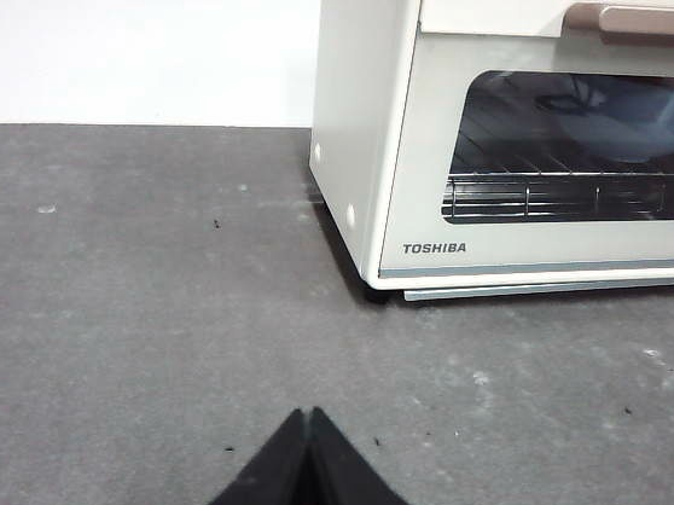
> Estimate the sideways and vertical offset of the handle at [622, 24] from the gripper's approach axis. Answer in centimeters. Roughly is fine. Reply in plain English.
Aligning the claw with the handle at [622, 24] in the tool frame takes 14 centimeters right and 10 centimeters up.
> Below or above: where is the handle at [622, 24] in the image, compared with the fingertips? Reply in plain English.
In the image, the handle at [622, 24] is above the fingertips.
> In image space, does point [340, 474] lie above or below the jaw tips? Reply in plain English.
Point [340, 474] appears below the jaw tips in the photo.
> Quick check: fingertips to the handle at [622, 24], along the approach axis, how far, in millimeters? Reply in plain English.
The along-axis distance from the fingertips to the handle at [622, 24] works out to 177 millimeters.
